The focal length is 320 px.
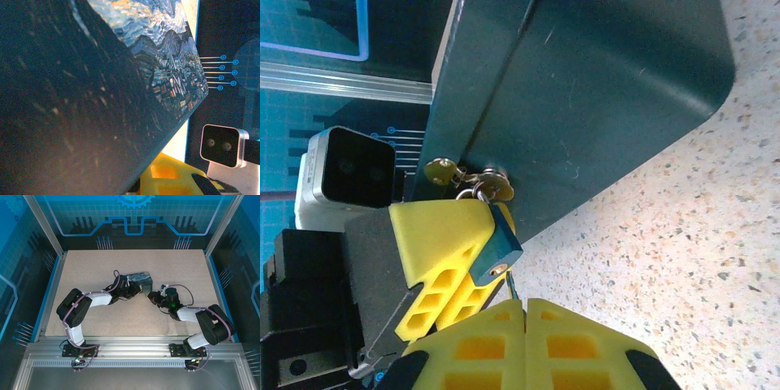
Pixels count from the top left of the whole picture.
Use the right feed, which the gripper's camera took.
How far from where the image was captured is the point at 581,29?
0.075 meters

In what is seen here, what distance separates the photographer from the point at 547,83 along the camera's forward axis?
0.295 feet

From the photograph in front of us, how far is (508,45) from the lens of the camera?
0.260 feet

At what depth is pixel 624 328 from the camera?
0.600 feet

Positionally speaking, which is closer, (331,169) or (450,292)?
(450,292)

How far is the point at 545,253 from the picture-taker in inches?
10.50

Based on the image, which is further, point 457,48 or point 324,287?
point 324,287

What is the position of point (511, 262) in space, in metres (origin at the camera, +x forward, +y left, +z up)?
(0.126, 0.004, -0.025)

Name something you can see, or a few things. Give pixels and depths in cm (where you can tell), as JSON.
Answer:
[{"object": "hasp", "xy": [473, 180], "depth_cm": 13.3}, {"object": "padlock", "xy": [498, 249], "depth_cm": 12.2}, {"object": "thin key", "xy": [512, 285]}, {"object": "tin", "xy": [585, 106], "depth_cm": 9.6}]

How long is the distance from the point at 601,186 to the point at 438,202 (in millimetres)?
70

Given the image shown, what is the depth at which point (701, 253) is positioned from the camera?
0.454 ft

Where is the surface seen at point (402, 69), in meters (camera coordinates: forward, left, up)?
(0.746, 0.280, 0.304)

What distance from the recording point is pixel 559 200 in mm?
153

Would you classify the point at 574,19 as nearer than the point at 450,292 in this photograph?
Yes

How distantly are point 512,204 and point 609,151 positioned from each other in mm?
57

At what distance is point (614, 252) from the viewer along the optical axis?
0.189 meters

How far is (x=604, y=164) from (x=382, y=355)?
0.116 m

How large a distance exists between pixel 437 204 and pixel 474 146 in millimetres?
28
